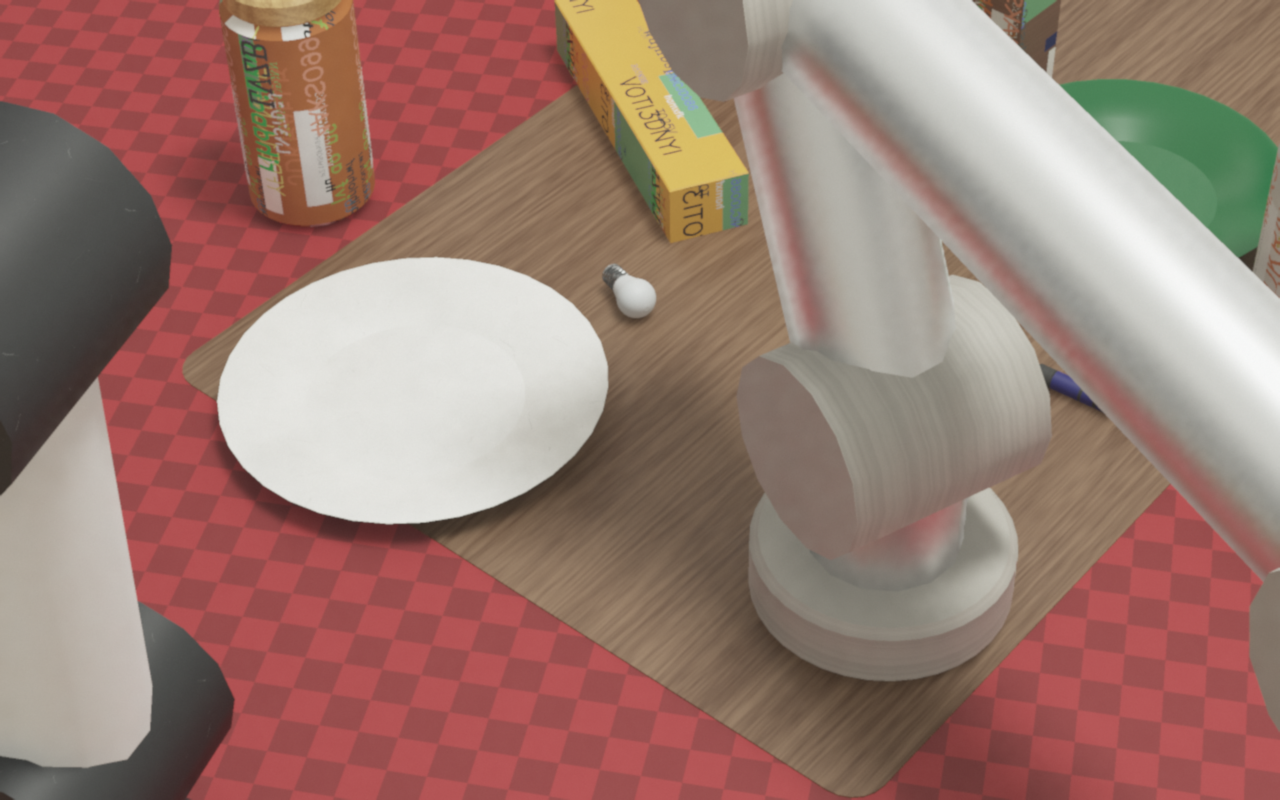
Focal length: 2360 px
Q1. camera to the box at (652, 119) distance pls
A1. 130.2 centimetres.

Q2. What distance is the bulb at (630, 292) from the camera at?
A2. 122.3 centimetres.

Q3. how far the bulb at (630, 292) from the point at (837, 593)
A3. 24.5 centimetres.

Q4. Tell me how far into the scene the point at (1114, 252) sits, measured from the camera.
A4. 81.3 centimetres.

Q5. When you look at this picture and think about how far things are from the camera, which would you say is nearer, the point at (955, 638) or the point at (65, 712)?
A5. The point at (65, 712).

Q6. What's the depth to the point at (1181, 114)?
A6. 133.3 centimetres.

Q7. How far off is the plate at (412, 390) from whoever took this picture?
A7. 119.4 centimetres.

